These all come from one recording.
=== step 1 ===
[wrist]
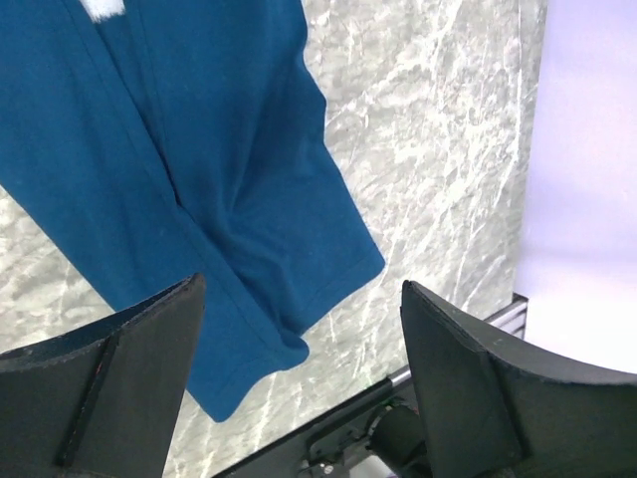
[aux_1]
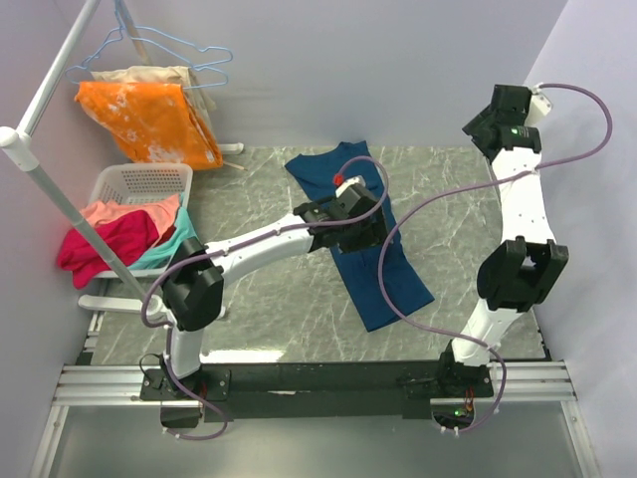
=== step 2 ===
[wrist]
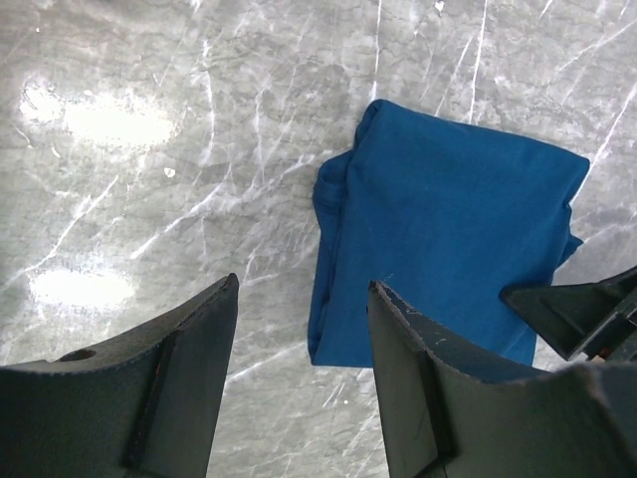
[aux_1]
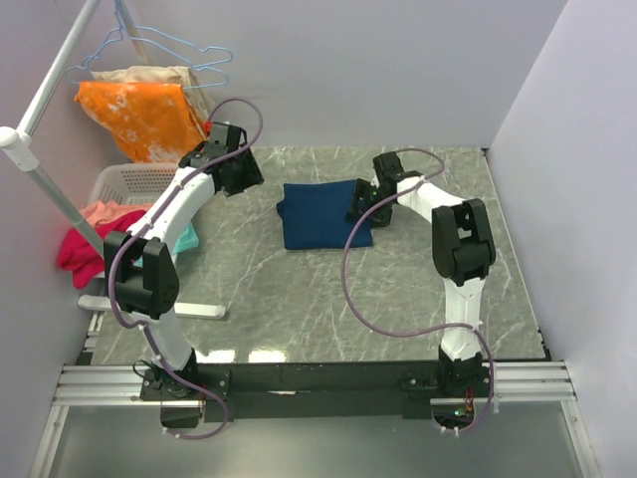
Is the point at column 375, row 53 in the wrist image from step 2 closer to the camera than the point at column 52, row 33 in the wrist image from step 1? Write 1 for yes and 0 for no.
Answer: 0
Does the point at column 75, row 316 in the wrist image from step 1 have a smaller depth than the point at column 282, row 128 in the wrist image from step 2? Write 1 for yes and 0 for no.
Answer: 1
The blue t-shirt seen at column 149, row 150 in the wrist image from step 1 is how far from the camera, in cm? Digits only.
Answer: 23.4
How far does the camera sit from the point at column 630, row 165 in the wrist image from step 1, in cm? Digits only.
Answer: 42.3
